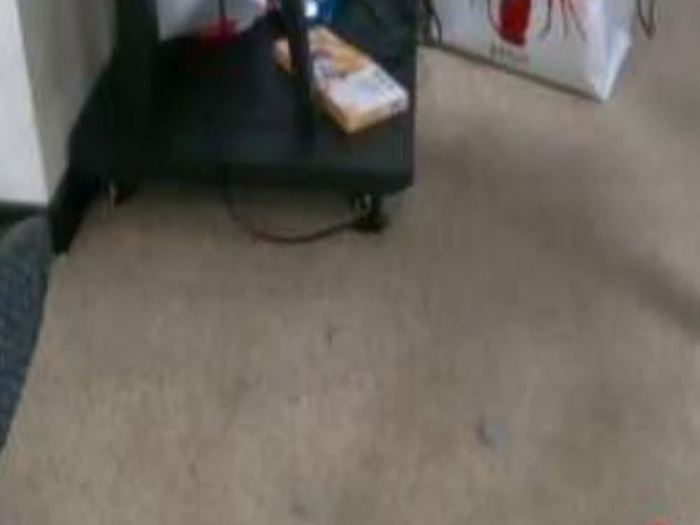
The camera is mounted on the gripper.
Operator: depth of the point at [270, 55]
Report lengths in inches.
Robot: 47.2
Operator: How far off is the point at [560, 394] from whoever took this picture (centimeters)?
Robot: 91.2
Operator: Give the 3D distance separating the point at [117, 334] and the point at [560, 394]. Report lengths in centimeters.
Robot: 46.8
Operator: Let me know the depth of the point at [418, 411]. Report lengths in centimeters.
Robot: 89.0
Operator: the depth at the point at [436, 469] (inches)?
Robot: 33.1
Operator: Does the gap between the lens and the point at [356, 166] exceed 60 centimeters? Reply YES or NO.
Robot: YES
